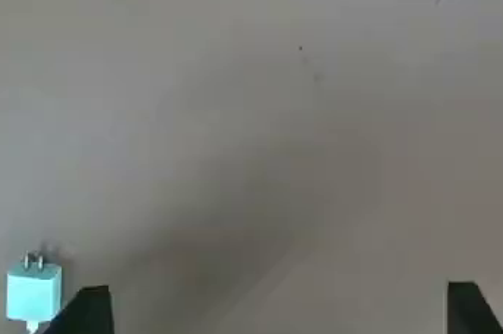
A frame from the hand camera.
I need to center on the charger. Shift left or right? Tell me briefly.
I'm going with left.
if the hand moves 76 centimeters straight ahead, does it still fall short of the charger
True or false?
false
